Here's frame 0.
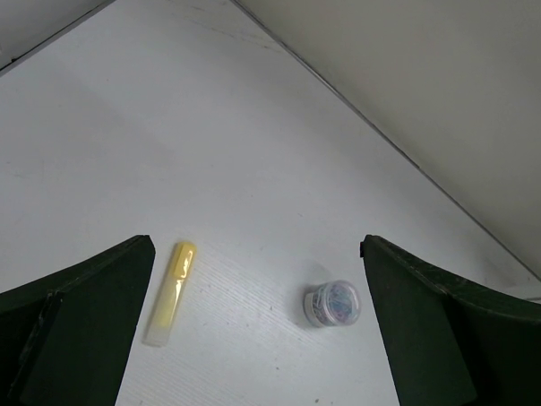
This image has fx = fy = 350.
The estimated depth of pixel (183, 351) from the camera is 39 cm.
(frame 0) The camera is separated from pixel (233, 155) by 51 cm.
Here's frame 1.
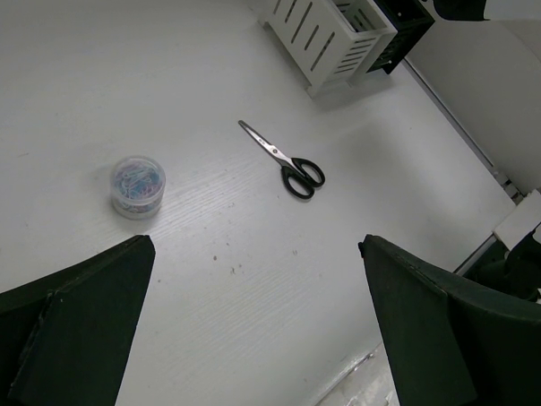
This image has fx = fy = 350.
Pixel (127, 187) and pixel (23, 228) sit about 12 cm from each other.
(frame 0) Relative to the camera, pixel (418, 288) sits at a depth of 9 cm.
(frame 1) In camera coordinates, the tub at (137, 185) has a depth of 39 cm.
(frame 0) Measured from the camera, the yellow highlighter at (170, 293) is 39 cm away.
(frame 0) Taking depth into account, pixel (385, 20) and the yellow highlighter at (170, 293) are 52 cm apart.
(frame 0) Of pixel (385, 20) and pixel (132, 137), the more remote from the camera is pixel (385, 20).
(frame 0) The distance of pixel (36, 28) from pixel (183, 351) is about 44 cm.
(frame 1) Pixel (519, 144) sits 70 cm from the camera.
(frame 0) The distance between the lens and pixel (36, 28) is 44 cm.
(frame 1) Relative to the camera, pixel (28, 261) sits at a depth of 36 cm.
